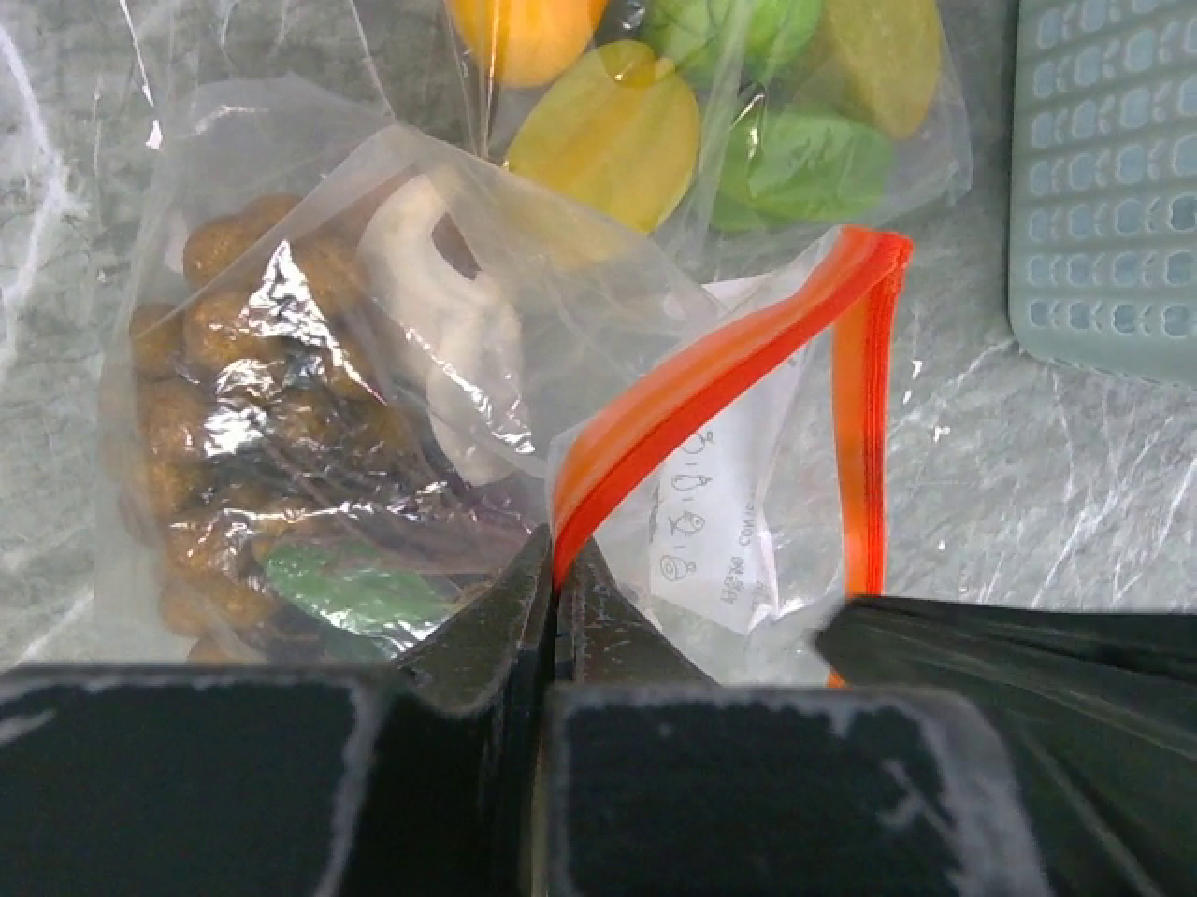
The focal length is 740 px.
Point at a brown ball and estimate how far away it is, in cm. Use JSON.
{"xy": [156, 331], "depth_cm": 25.2}
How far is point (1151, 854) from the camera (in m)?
0.115
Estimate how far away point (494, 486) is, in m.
0.275
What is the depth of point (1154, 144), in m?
0.300
